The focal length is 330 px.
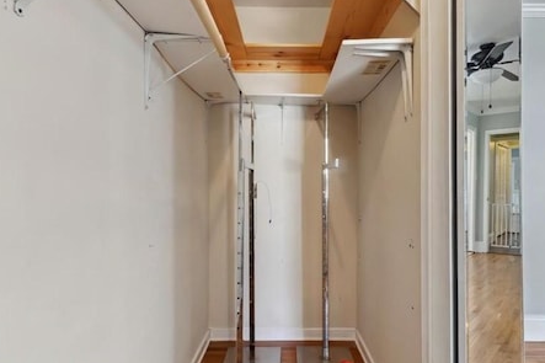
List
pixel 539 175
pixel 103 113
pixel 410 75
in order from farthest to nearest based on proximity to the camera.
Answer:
pixel 539 175
pixel 410 75
pixel 103 113

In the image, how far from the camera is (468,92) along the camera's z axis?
1237 millimetres

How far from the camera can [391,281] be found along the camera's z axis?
76.9 inches

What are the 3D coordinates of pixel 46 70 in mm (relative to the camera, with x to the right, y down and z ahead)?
(-605, -298, 918)

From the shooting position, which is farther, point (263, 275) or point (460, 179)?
point (263, 275)

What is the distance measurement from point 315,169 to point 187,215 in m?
1.24

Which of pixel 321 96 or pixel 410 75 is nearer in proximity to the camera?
pixel 410 75

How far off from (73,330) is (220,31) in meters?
2.07

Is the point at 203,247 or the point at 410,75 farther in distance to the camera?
the point at 203,247

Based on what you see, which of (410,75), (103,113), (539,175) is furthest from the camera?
(539,175)

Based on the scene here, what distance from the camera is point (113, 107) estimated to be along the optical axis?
131 cm

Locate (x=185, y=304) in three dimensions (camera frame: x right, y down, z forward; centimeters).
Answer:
(-59, 83, 231)

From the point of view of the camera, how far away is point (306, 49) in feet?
8.90

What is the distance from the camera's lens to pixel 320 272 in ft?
9.89

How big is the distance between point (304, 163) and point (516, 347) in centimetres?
206

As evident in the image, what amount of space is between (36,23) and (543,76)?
310 centimetres

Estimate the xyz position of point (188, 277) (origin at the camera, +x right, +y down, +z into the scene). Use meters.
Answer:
(-0.58, 0.67, 2.39)

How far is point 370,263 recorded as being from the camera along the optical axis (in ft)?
8.17

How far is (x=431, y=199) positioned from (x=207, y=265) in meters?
2.12

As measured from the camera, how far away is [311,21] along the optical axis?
298 cm

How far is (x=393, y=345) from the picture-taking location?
75.9 inches

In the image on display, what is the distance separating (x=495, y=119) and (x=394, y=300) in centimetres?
115

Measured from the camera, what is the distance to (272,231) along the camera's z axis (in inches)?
119
